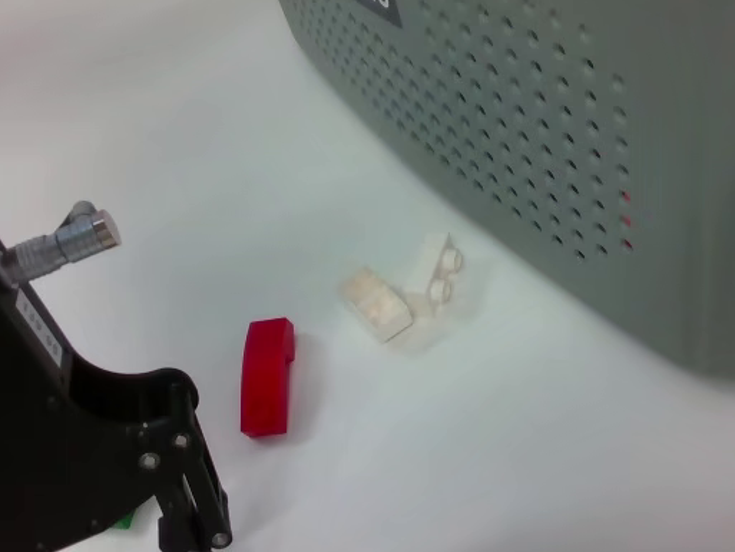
Please report the distance between the lens and pixel (328,448). Roughly is fine.
31 cm.

Please report the distance between the lens and the pale block at (377,304). Roughly is fine.
34 cm.

Please report the distance between the lens and the red block at (267,377). Roughly is fine.
32 cm.

Please report the distance between the lens and pixel (697,103). Roughly is fine.
19 cm.

Please report the distance between the lens and pixel (734,95). Roughly is fine.
19 cm.

Please report the distance between the lens and pixel (727,102). Roughly is fine.
19 cm.

Depth estimate for pixel (303,438), please. Roughly is fine.
32 cm.

